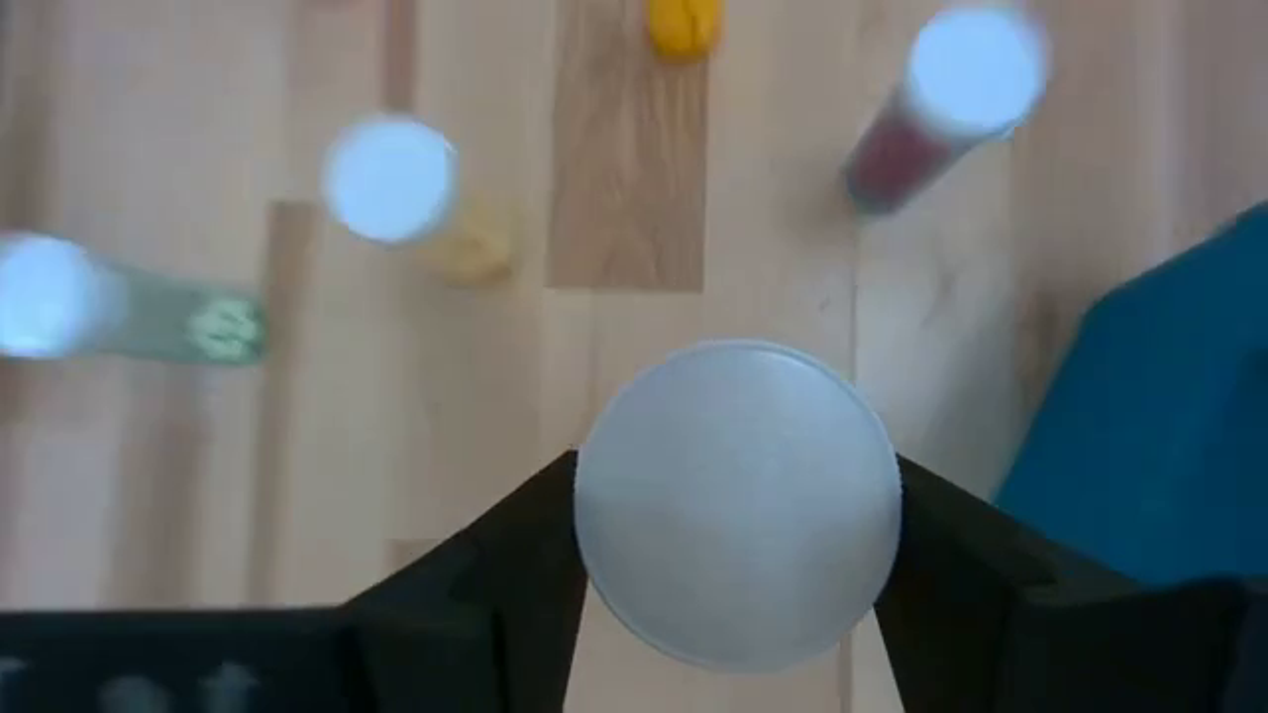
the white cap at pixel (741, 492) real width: 1.7 in
